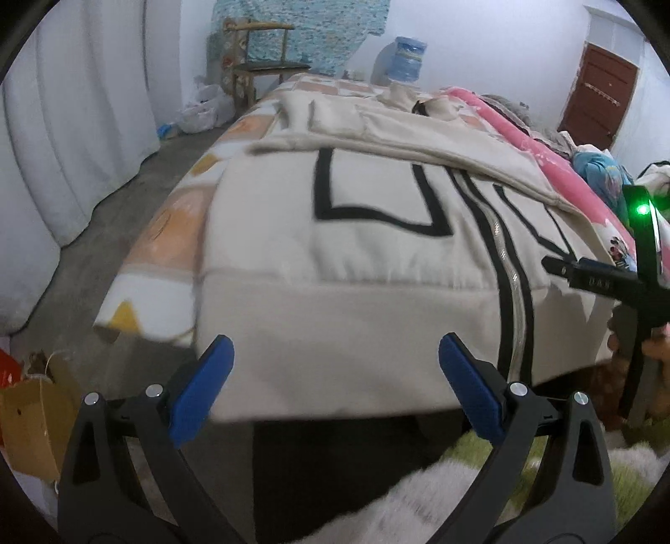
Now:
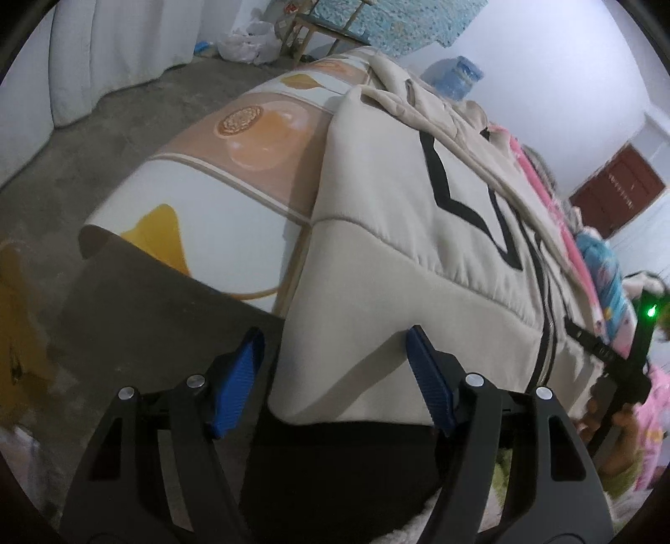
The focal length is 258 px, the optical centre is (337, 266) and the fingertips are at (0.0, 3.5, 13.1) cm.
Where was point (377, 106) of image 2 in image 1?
[269, 151]
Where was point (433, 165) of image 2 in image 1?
[320, 181]
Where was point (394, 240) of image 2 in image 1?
[258, 272]
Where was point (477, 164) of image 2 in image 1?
[394, 148]
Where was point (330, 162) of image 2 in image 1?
[207, 232]
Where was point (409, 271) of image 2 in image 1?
[277, 293]
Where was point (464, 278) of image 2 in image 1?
[342, 276]
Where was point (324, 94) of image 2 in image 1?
[221, 167]
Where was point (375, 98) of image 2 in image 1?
[263, 147]
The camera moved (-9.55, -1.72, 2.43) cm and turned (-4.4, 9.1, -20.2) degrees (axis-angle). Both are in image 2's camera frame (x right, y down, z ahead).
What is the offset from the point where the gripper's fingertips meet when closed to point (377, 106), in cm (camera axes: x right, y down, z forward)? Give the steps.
In image 1: (269, 151)
Lens distortion: too large to triangulate
Depth ≈ 20.6 cm
Right of the camera ≈ 3.8 cm
Down from the camera ≈ -15.0 cm
Offset = (right, down, depth) - fingertips = (3.8, -15.0, 20.6) - (0.0, 3.5, 13.1) = (3.8, -18.5, 7.5) cm
Would closing now pinch that exact spot? no
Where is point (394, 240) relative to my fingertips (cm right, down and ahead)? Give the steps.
In image 1: (258, 272)
Lens distortion: small
With the camera's turn undone = (258, 272) rotated by (4.4, -9.1, 20.2) degrees = (217, 215)
Parallax in x = 217 - 394 = -177 px
Pixels from centre = 217 - 337 = -120 px
Depth = (focal length * move right - pixels from centre * move ahead) / parallax = (258 * (-9.55) - (-120) * 2.43) / (-177) = (-2463.9 - (-291.6)) / (-177) = -2172.3 / (-177) = 12.3 cm
Right of the camera = (x - centre x) * depth / focal length = (394 - 337) * 12.3 / 258 = 2.7 cm
Down from the camera = (y - centre y) * depth / focal length = (240 - 266) * 12.3 / 258 = -1.2 cm
Offset = (right, down, depth) - fingertips = (2.7, -1.2, 12.3) - (0.0, 3.5, 13.1) = (2.7, -4.7, -0.8) cm
Would closing now pinch that exact spot? no
